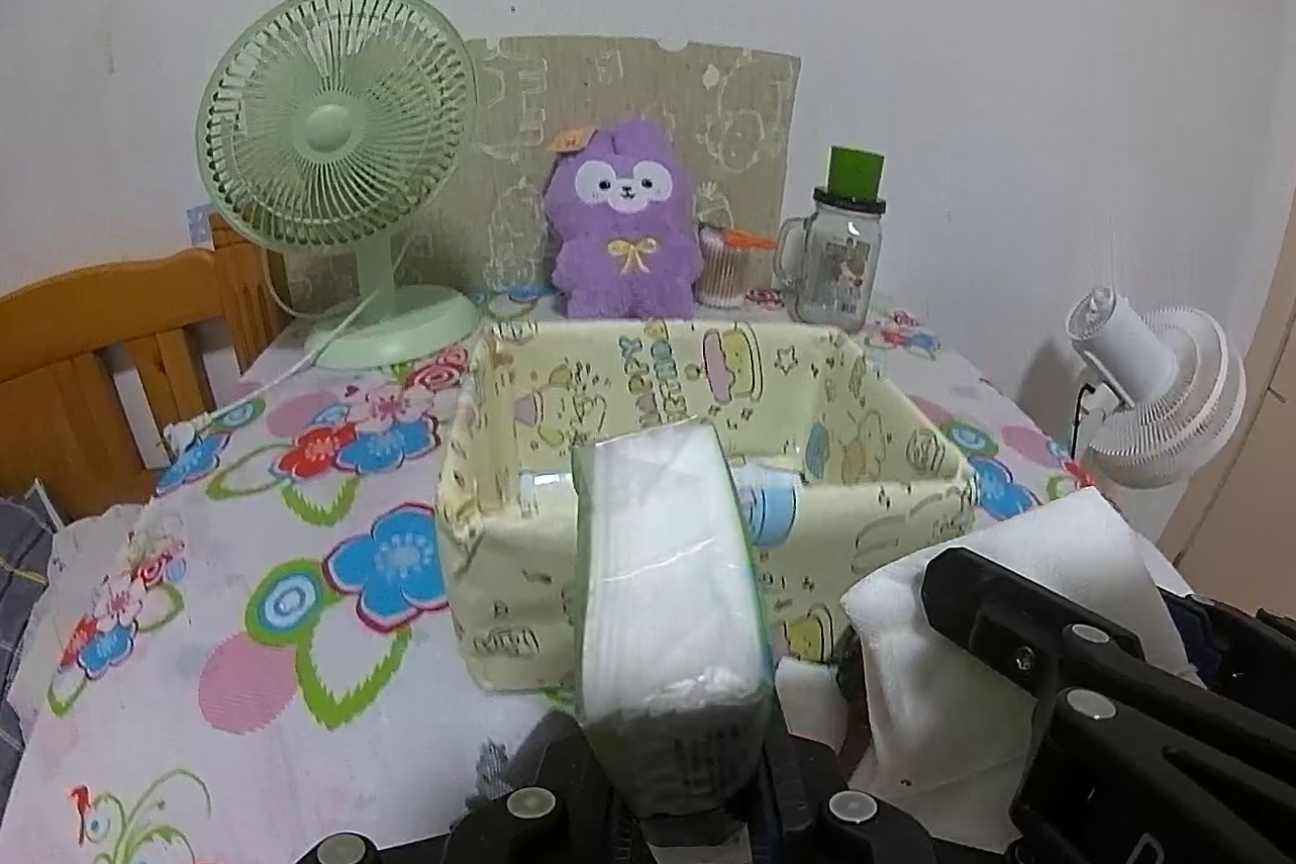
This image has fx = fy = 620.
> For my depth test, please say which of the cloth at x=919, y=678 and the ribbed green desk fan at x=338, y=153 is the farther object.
The ribbed green desk fan
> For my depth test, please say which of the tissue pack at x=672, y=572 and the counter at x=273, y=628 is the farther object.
The counter
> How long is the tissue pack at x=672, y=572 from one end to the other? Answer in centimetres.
Approx. 5.9 cm
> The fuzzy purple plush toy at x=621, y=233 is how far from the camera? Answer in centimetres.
Approx. 50.5 cm
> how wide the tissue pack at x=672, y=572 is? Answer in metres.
Approx. 0.022 m
